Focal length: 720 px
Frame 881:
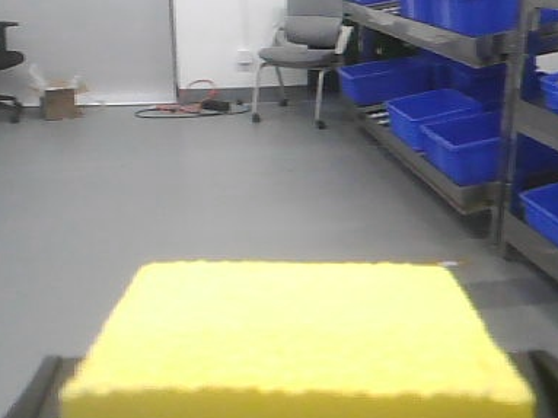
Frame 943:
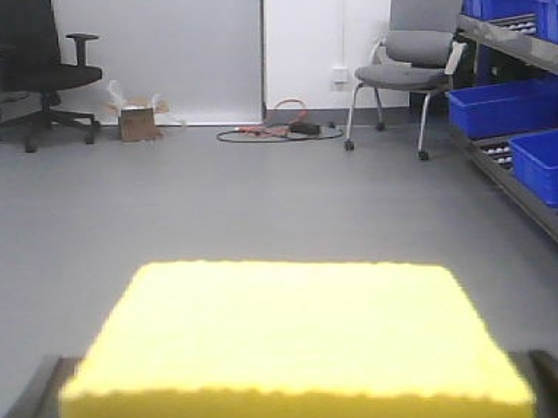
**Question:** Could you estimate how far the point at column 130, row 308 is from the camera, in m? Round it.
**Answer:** around 0.1 meters

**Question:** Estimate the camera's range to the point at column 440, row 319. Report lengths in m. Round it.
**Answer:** around 0.1 meters

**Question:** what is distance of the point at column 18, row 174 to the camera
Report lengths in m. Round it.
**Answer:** around 3.6 meters

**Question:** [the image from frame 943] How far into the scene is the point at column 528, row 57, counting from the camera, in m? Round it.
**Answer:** around 2.6 meters

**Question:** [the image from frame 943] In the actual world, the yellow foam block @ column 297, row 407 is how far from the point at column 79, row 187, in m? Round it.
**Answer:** around 3.5 meters

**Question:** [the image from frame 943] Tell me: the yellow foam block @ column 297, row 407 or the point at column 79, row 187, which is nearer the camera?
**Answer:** the yellow foam block @ column 297, row 407

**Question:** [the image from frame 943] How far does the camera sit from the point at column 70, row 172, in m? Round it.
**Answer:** around 3.6 meters

